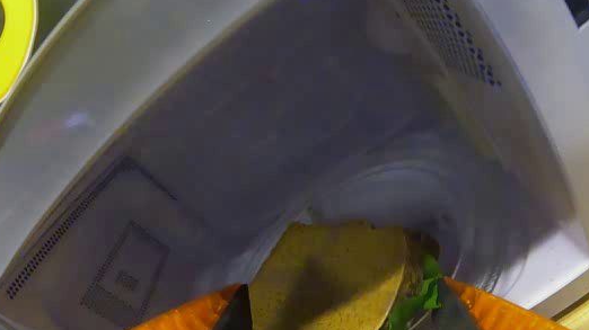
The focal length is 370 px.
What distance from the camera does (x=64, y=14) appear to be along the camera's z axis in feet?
1.251

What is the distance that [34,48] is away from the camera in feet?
1.337

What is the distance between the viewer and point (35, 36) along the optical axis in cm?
39.7

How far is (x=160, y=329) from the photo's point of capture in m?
0.109

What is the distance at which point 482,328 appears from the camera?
96mm

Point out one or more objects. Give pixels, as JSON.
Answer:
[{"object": "burger", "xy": [331, 303]}, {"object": "glass turntable", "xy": [477, 219]}]
